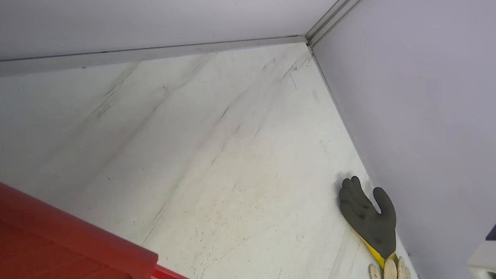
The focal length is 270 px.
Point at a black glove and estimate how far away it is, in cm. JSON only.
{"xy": [373, 225], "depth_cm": 57.0}
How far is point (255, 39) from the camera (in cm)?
60.0
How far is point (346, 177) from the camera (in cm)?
60.4
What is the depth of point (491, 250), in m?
0.16
